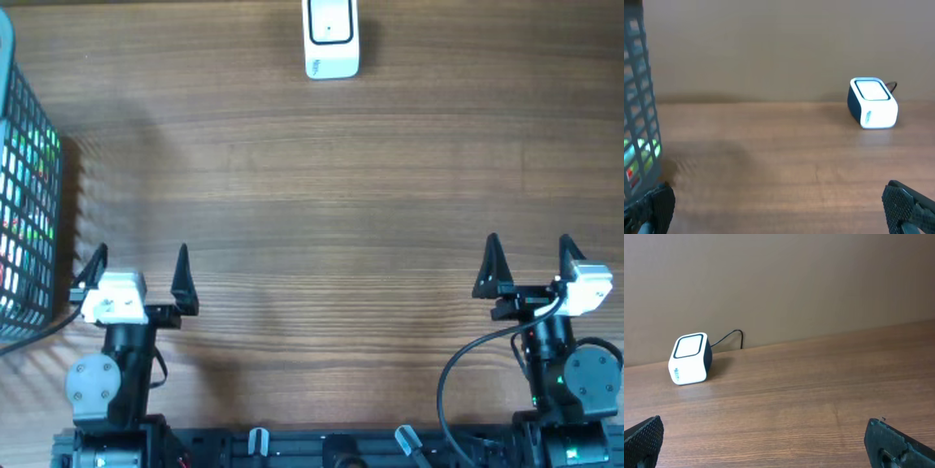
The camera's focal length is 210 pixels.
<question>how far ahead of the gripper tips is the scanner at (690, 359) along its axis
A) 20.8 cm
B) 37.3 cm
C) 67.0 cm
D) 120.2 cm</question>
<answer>B</answer>
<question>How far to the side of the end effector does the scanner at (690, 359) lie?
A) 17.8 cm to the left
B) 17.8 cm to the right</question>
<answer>A</answer>
